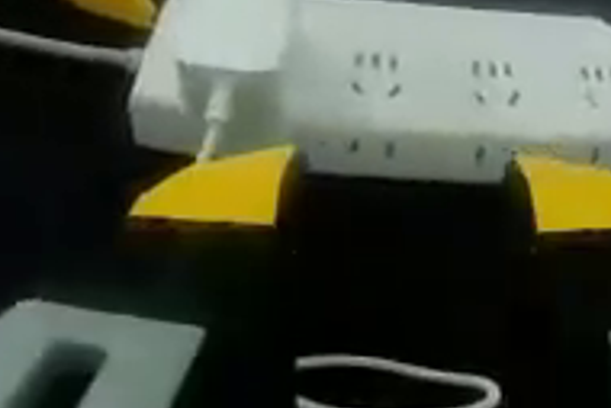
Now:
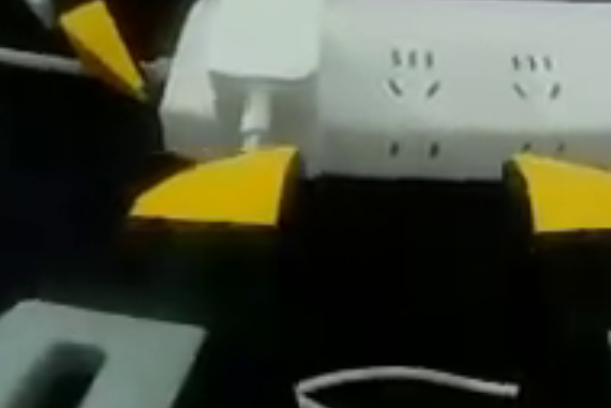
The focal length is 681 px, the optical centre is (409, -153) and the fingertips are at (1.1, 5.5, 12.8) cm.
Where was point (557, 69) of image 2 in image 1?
[517, 76]
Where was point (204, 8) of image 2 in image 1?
[177, 0]
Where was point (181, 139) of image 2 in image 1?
[149, 129]
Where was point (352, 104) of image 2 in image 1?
[315, 101]
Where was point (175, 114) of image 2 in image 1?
[143, 103]
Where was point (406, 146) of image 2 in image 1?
[365, 144]
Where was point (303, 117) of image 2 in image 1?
[268, 112]
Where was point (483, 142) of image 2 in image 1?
[440, 144]
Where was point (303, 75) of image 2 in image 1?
[267, 69]
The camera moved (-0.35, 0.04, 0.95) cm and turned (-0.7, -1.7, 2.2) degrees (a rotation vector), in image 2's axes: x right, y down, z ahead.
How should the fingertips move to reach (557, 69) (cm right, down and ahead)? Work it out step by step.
Same point in image 1: (517, 76)
Lens distortion: too large to triangulate
Estimated depth ≈ 23.7 cm
Right of the camera ≈ 5.5 cm
Down from the camera ≈ 8.2 cm
Offset = (right, down, depth) − fingertips = (5.5, 8.2, 23.7) − (1.1, 5.5, 12.8) = (4.4, 2.7, 10.9) cm
If I closed now, would that point be between the fingertips? no
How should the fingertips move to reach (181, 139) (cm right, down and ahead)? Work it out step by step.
Same point in image 1: (149, 129)
Lens distortion: too large to triangulate
Estimated depth ≈ 20.1 cm
Right of the camera ≈ -7.5 cm
Down from the camera ≈ 9.7 cm
Offset = (right, down, depth) − fingertips = (-7.5, 9.7, 20.1) − (1.1, 5.5, 12.8) = (-8.6, 4.2, 7.3) cm
If I closed now, would that point be between the fingertips? no
